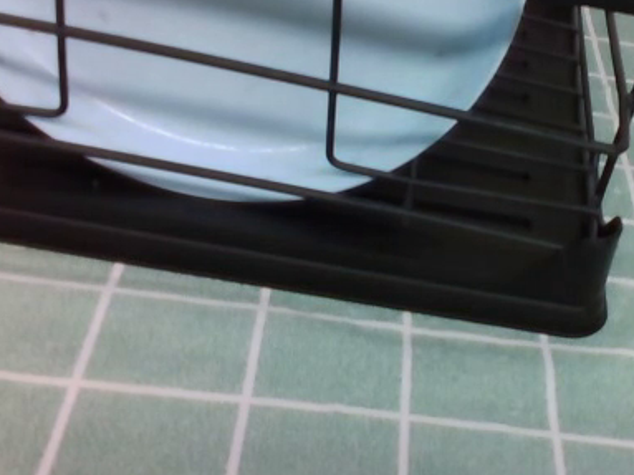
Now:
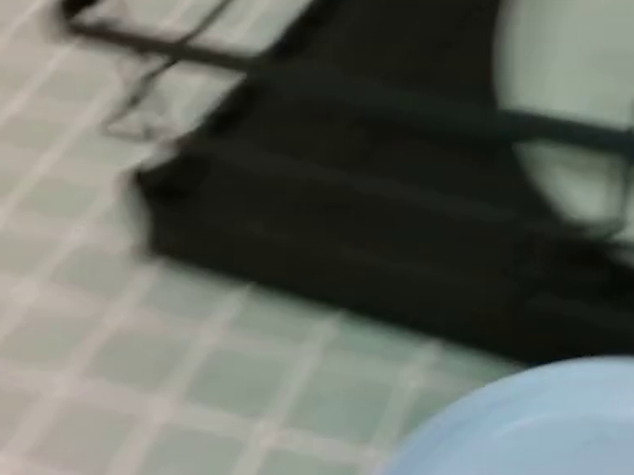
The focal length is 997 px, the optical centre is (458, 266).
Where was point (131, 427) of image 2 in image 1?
out of view
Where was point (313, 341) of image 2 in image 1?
out of view
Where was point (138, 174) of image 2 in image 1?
out of view
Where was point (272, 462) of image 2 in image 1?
out of view
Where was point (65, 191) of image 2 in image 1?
out of view
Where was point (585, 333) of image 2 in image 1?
[52, 193]
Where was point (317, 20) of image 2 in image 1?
out of view
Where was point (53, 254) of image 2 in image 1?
out of view
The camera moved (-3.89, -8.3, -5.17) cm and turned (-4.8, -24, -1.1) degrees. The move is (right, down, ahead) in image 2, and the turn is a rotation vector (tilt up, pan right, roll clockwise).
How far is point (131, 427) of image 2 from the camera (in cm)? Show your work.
Match in image 1: out of view, so can't triangulate
Depth ~ 41.5 cm
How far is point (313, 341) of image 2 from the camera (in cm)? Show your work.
Match in image 1: out of view, so can't triangulate
Depth ~ 43.9 cm
